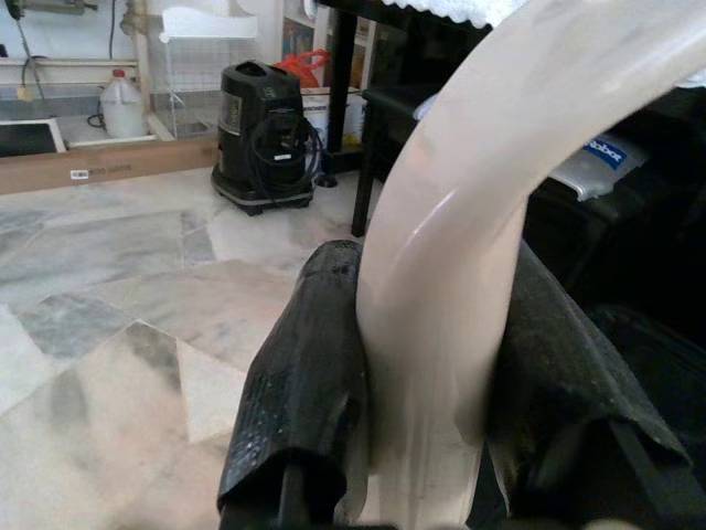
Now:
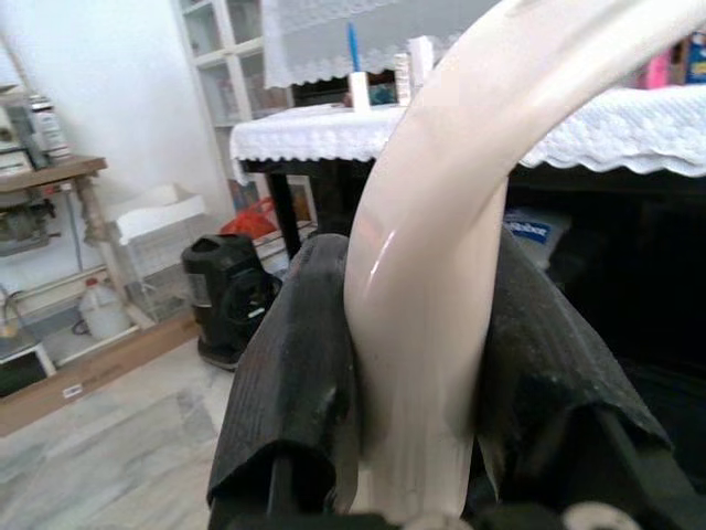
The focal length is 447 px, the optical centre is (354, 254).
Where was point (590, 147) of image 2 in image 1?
out of view
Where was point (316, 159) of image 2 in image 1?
[402, 6]
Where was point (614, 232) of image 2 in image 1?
[688, 184]
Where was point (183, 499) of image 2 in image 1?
[170, 302]
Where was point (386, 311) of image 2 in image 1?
moved
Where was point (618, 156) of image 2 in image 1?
out of view
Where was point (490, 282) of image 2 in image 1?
on the gripper
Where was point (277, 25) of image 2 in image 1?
out of view
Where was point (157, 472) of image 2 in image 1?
[149, 271]
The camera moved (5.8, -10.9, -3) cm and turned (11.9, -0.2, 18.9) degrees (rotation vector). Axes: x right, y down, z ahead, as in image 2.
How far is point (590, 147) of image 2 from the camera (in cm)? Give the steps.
In image 1: out of view, so can't triangulate
Depth by eye ~ 72.3 cm
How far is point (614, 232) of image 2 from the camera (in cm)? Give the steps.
In image 1: (688, 184)
Lens distortion: small
With the camera's turn undone = (688, 184) rotated by (-11.9, 0.2, -18.9) degrees = (654, 175)
Shift in y = 175 - 232 = -57 px
Pixels from centre = 175 - 254 = -79 px
Depth = (focal length * move down - pixels from centre * move ahead) / shift = (447 * (-10.9) - (-79) * (-3)) / (-57) = (-4872.3 - 237) / (-57) = -5109.3 / (-57) = 89.6 cm
